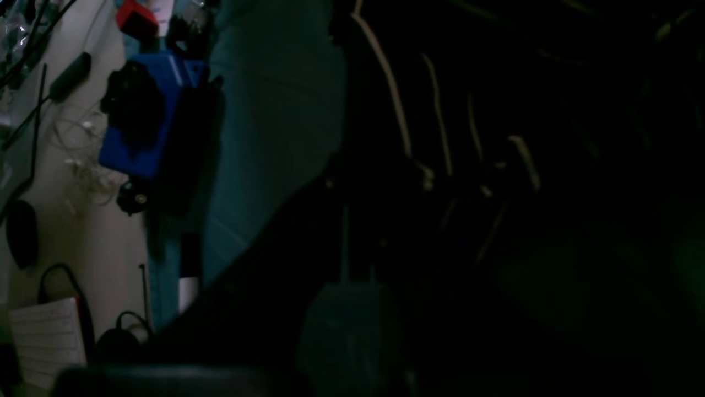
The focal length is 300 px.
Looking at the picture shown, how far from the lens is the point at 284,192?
9.67 inches

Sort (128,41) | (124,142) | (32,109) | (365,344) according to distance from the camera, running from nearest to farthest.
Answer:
(365,344) < (124,142) < (128,41) < (32,109)

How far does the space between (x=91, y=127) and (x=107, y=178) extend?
0.333 ft

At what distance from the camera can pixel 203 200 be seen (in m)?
0.290

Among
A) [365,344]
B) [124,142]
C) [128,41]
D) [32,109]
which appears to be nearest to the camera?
[365,344]

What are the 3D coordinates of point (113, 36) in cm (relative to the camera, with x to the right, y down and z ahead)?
(-35.6, -24.0, 42.8)

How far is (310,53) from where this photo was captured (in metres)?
0.250

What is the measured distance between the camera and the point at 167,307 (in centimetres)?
29.9

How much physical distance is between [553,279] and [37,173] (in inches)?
28.41

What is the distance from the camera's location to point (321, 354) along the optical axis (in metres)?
0.214

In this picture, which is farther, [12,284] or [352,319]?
[12,284]

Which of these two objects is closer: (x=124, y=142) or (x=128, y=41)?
(x=124, y=142)

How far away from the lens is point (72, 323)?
1.196 feet

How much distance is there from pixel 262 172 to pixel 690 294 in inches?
10.80

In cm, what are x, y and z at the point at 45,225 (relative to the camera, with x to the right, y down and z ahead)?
(-48.0, 3.6, 45.1)

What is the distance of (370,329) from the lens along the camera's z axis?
0.201 metres

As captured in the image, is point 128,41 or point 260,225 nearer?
point 260,225

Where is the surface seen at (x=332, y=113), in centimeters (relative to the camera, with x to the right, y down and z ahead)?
(-2.0, -6.9, 23.3)

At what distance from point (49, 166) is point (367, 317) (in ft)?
1.894

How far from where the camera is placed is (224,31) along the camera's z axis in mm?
306

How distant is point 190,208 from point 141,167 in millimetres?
56

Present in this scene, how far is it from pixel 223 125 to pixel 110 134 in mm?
110

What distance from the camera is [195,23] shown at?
1.014ft
